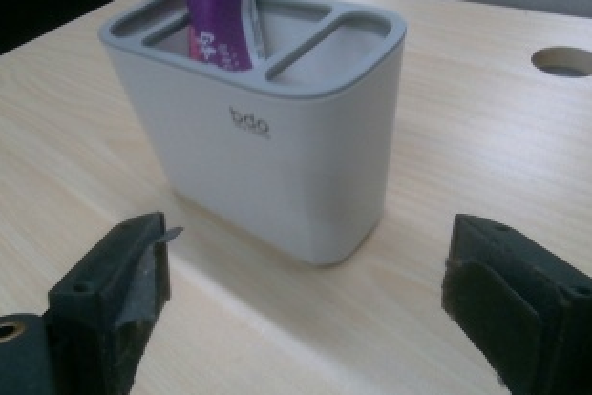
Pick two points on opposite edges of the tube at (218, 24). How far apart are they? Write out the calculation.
Actual size: about 3.7 cm
Edge pixels: (189, 28), (259, 20)
Size in the image = sqrt((259 - 189)^2 + (28 - 20)^2) = 70 px
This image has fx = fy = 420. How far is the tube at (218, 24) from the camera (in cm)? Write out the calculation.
Depth = focal length * actual size / size in the image = 420 * 3.7 / 70 = 22.2 cm
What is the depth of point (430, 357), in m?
0.191
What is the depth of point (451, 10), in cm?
42.0
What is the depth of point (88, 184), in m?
0.310
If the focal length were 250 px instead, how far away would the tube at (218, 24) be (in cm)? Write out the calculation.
Depth = focal length * actual size / size in the image = 250 * 3.7 / 70 = 13.2 cm
